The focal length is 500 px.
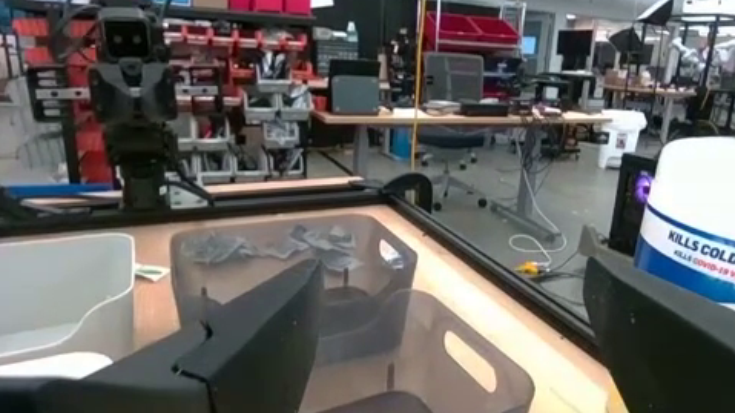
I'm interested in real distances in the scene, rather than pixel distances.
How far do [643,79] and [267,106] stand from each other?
140.59 inches

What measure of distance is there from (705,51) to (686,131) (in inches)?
30.96

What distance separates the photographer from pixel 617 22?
4.91m

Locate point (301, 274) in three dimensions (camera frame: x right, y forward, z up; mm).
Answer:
(-12, 96, -13)

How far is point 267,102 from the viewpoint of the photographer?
93.17 inches

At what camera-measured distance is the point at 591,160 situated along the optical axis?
463.2 cm

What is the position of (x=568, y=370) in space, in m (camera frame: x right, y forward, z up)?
(0.171, 0.412, -0.140)

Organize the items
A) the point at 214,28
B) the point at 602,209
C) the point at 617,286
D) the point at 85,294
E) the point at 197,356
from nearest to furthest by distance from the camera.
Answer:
the point at 197,356 < the point at 617,286 < the point at 85,294 < the point at 214,28 < the point at 602,209

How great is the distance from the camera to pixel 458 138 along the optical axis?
3204mm

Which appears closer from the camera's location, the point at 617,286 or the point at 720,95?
the point at 617,286

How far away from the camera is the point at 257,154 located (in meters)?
2.47

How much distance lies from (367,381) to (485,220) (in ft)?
8.88

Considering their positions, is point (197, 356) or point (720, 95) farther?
point (720, 95)

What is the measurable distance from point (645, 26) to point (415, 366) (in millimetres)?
4826

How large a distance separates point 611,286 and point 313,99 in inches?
95.86

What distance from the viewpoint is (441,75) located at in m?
2.86

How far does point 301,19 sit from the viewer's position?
2.32 metres

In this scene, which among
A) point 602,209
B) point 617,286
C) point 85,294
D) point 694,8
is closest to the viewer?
point 617,286

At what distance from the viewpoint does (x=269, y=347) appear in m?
0.08

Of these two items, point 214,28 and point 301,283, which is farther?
point 214,28

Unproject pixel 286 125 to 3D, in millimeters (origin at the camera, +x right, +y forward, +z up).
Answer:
(-383, 2383, 388)

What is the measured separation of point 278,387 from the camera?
3.22 inches

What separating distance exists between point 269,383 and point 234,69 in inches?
96.85
